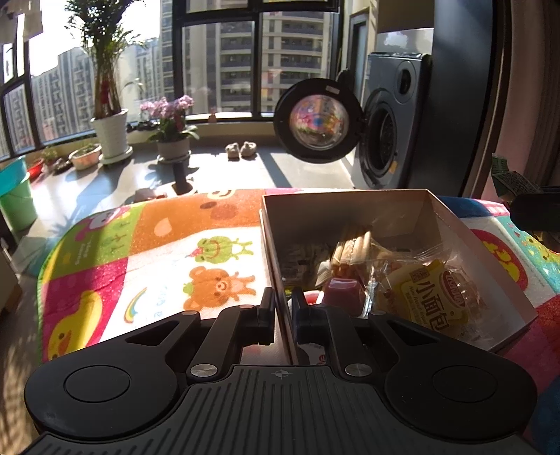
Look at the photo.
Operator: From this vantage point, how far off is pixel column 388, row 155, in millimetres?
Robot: 1146 mm.
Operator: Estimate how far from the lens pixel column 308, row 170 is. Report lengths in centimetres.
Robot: 176 cm.
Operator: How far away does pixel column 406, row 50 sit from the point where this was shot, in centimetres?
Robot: 84 cm.
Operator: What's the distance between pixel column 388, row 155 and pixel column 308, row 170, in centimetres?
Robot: 70 cm.
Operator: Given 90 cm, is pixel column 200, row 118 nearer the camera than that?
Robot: No.
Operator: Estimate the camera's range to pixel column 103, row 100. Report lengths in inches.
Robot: 60 in.
